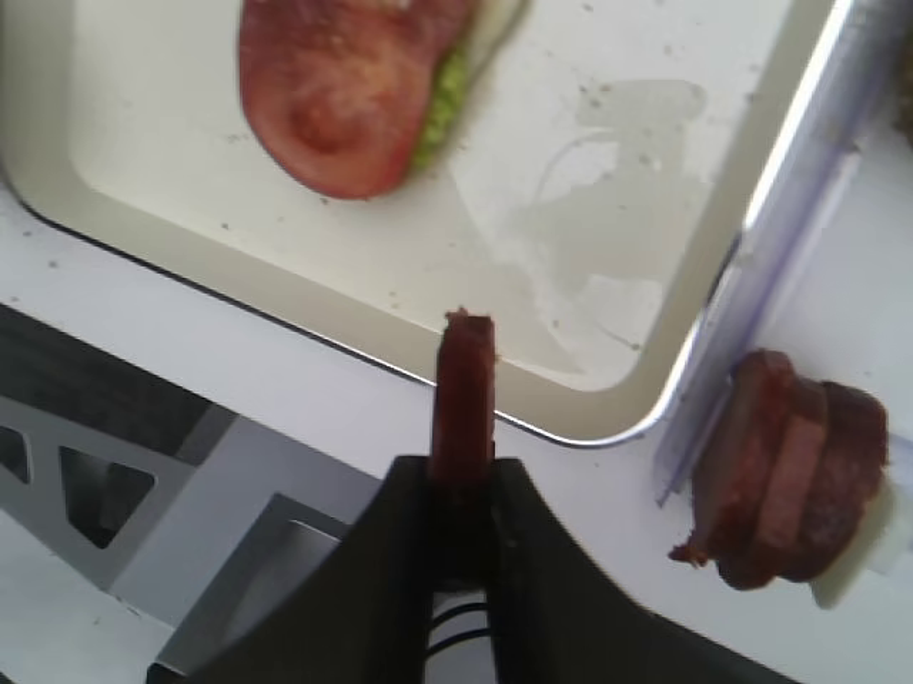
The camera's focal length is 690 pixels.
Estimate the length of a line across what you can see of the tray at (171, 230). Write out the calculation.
True span ~ 24.2 cm
Opposite edges: (52, 220), (742, 220)
Apparent span = 742 - 52 = 690 px
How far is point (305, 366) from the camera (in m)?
0.280
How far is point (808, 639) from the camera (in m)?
0.256
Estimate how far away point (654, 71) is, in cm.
21.5
